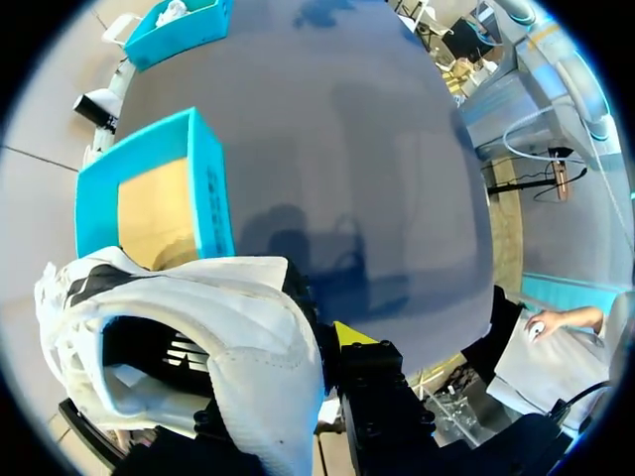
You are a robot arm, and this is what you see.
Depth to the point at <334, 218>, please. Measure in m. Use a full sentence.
From the lens, the point at <334, 218> is about 0.381 m away.
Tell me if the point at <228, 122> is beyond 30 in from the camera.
nope
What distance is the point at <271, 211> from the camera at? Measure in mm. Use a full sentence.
The camera is separated from the point at <271, 211> by 367 mm.
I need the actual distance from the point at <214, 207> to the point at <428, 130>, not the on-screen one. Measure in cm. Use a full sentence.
The vector from the point at <214, 207> to the point at <428, 130> has a length of 49.5 cm.
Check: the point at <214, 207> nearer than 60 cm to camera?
yep
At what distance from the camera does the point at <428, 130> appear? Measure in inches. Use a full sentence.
Measured from the camera, the point at <428, 130> is 15.9 in away.
